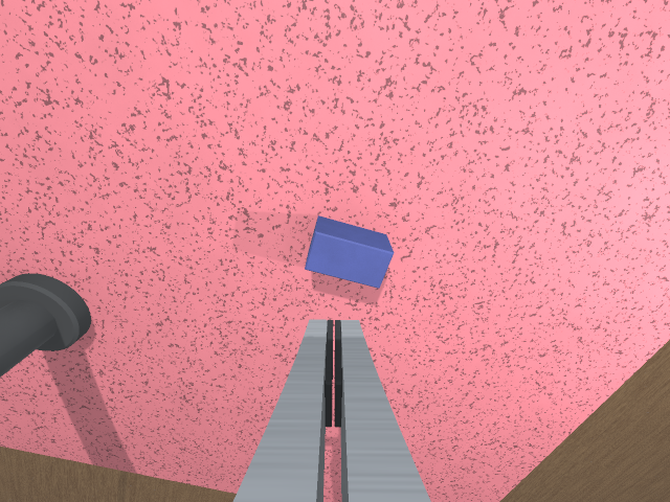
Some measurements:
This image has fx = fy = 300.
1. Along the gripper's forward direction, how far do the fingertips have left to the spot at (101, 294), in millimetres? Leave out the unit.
189
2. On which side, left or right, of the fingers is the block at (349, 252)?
right
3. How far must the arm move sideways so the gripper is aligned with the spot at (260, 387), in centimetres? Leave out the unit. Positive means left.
9.5
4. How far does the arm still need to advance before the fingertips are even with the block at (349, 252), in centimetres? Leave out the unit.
14.1
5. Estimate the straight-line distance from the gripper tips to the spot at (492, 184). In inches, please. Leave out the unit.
9.2
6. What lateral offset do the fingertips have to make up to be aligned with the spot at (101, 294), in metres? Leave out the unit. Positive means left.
0.252
